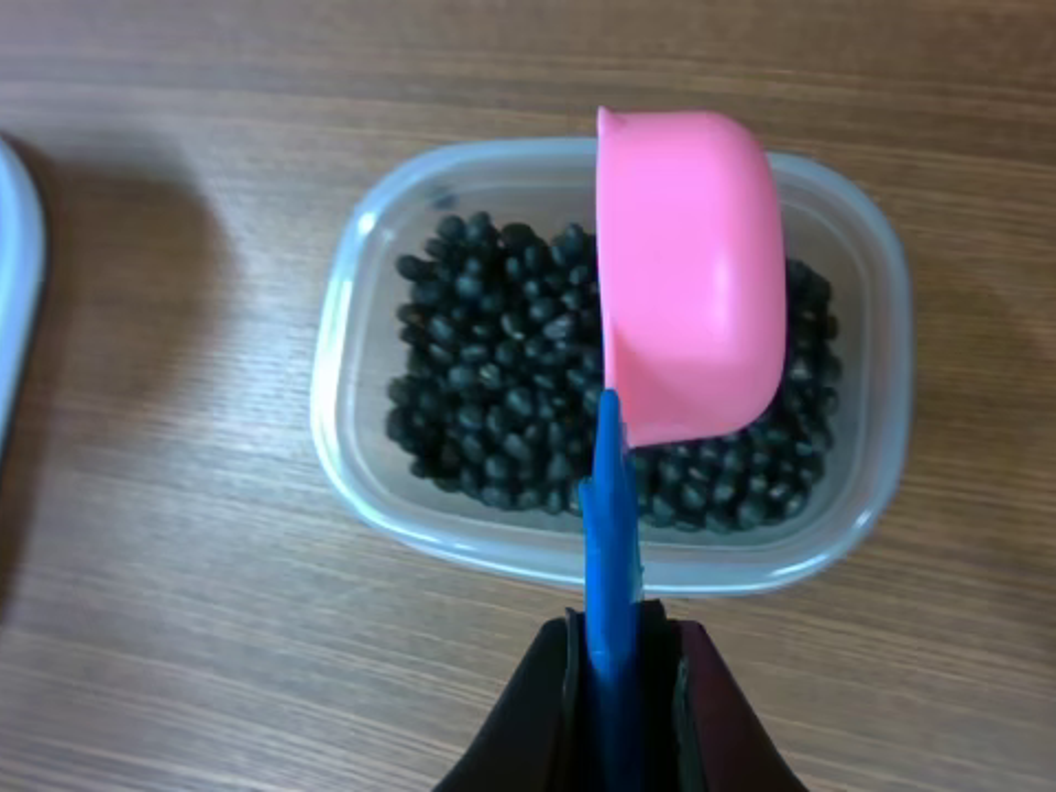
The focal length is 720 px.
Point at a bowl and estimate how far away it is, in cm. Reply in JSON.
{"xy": [526, 179], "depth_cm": 21.0}
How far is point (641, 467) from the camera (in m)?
0.227
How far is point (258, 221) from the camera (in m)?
0.296
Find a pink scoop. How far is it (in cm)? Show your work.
Pixel: (691, 278)
Endpoints: (599, 278), (784, 270)
Size in the image = sqrt((784 - 599)**2 + (278 - 270)**2) = 185 px
Real size ~ 3.4 cm
Depth = focal length * real size / size in the image = 720 * 3.4 / 185 = 13.2 cm
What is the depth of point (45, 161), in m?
0.316
